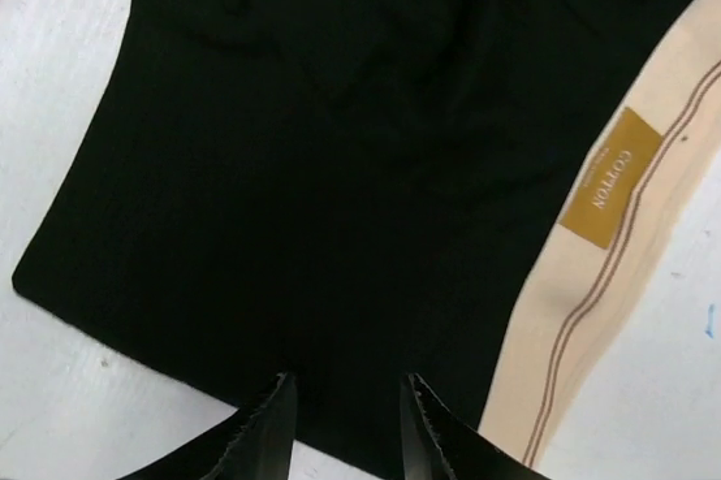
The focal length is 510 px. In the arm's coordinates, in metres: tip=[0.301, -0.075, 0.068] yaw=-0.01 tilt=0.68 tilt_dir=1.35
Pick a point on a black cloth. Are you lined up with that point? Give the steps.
Black cloth: pixel (315, 187)
Spot straight below the gripper: (332, 332)
Offset right in the image ≈ -0.006 m
Offset up in the image ≈ 0.057 m
Image right, in the arm's axes = (cos(yaw), sin(yaw)) = (cos(-0.01), sin(-0.01)) = (1.000, -0.010)
Image up, in the arm's axes = (-sin(yaw), cos(yaw)) = (0.010, 1.000)
Move = offset right * image right + offset up * image up = -0.006 * (1.000, -0.010) + 0.057 * (0.010, 1.000) = (-0.005, 0.057) m
Target = tip + move = (0.301, -0.075) + (-0.005, 0.057) = (0.296, -0.018) m
Length of the move = sqrt((-0.005)^2 + 0.057^2) = 0.057 m
Lined up (within 0.02 m)? 0.057 >= 0.02, so no
